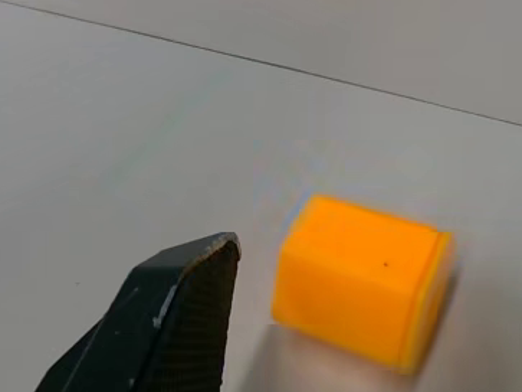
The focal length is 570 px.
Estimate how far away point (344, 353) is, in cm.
12.0
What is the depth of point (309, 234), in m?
0.109
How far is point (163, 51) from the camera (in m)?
0.206
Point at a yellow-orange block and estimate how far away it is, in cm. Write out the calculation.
Position in the image: (364, 280)
Edge pixels: (340, 349), (383, 211)
Span in pixels = sqrt((383 - 340)^2 + (349 - 211)^2) = 145 px
Physical span ≈ 2.8 cm
Depth = focal length * physical span / span in pixels = 570 * 2.8 / 145 = 11.0 cm
